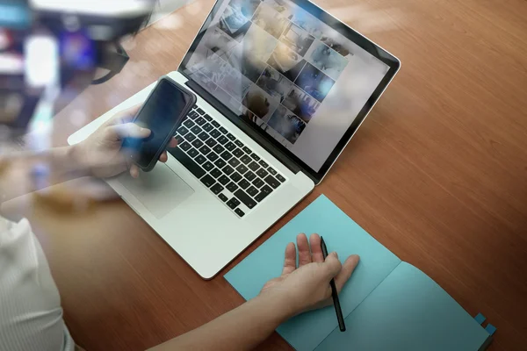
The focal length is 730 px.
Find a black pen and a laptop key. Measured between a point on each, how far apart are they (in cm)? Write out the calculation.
Black pen: pixel (334, 292), depth ≈ 118.6 cm
Laptop key: pixel (187, 162), depth ≈ 130.2 cm
Offset across the image ≈ 32.7 cm
Depth offset = 130.2 − 118.6 = 11.6 cm
Distance = √(offset across the image² + depth offset²) = √(32.7² + 11.6²) = 34.7 cm
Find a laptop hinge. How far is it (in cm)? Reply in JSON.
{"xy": [246, 127], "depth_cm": 134.2}
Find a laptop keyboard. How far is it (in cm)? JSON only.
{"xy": [224, 163], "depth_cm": 129.5}
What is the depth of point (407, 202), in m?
1.29
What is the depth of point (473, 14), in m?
1.50
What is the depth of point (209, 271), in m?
1.21
